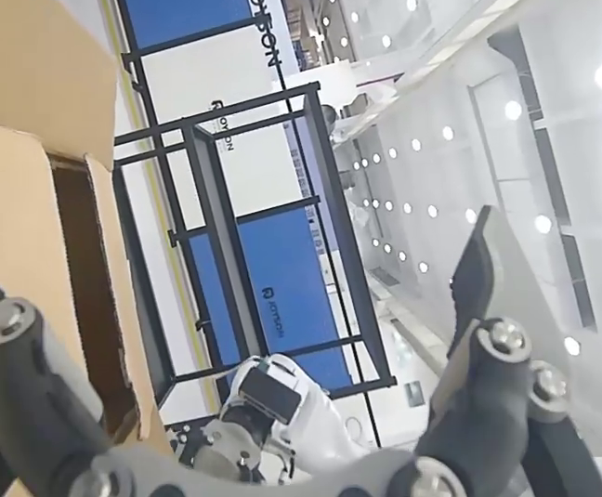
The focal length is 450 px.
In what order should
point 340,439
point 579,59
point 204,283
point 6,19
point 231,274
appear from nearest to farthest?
1. point 6,19
2. point 340,439
3. point 231,274
4. point 204,283
5. point 579,59

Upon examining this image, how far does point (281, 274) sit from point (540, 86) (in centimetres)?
450.2

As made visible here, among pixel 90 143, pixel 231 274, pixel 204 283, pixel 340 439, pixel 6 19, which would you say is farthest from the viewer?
pixel 204 283

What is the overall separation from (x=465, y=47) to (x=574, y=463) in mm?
6575

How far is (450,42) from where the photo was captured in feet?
17.897

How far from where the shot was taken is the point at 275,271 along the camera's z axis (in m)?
3.357

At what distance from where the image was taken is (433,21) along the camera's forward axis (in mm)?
5445

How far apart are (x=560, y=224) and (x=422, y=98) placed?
7.963ft

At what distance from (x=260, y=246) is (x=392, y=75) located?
3.779m

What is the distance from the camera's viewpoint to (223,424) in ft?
1.803

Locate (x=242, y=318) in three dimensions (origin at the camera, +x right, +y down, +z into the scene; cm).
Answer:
(-16.3, 19.3, 126.7)

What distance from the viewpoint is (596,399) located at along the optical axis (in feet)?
19.022

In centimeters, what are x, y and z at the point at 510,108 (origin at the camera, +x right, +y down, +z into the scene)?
(270.1, -179.8, 571.7)

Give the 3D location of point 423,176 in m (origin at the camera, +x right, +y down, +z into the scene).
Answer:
(1.713, -1.018, 6.314)

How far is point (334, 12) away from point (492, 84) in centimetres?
225.3

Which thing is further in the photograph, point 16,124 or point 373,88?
point 373,88

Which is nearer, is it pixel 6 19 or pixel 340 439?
pixel 6 19

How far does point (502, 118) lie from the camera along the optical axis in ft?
18.855

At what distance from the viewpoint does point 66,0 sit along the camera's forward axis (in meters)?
2.265

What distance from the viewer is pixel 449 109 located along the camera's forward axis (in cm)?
600.6

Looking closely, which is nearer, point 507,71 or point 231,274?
point 231,274

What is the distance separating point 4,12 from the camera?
241mm

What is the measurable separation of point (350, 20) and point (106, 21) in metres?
3.755
